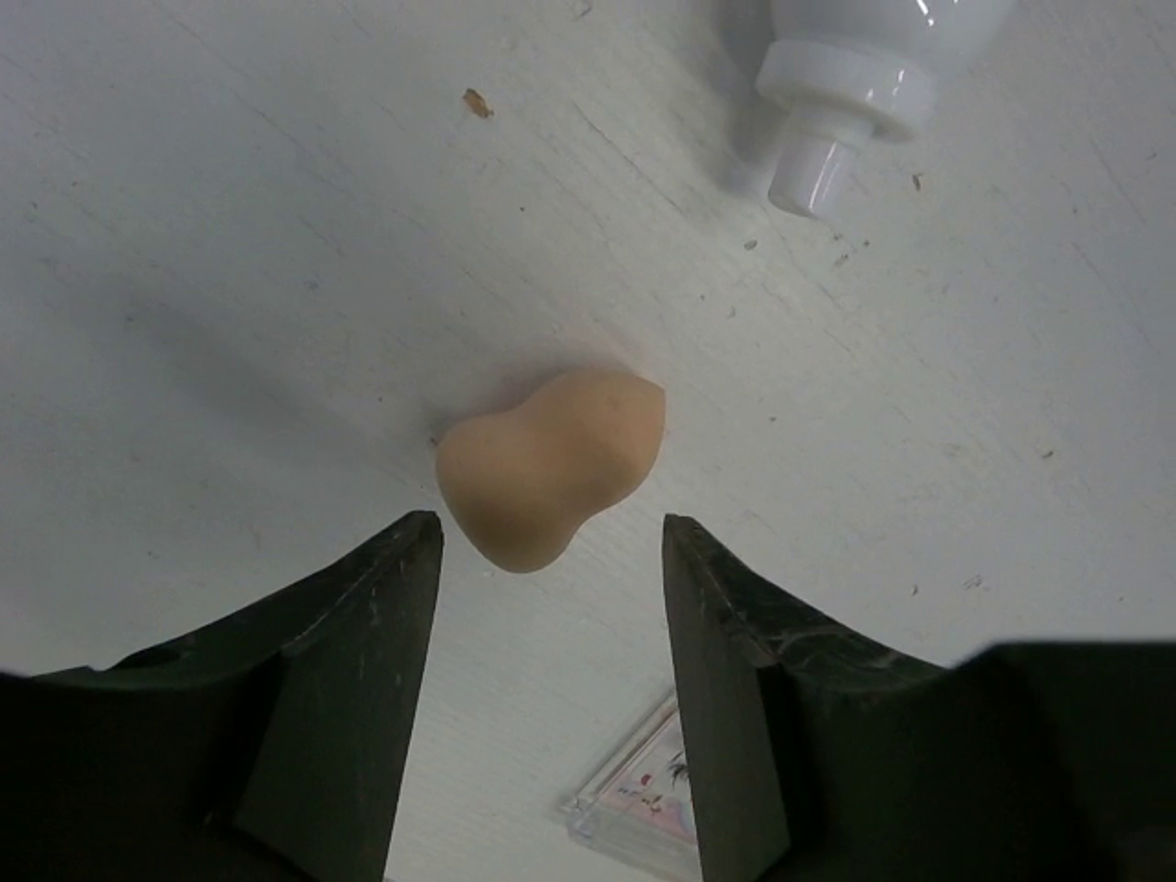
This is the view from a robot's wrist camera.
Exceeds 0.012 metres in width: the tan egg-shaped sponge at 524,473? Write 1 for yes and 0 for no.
1
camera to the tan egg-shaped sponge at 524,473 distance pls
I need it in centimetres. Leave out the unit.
15.5
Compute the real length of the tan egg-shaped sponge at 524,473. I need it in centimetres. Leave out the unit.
5.3
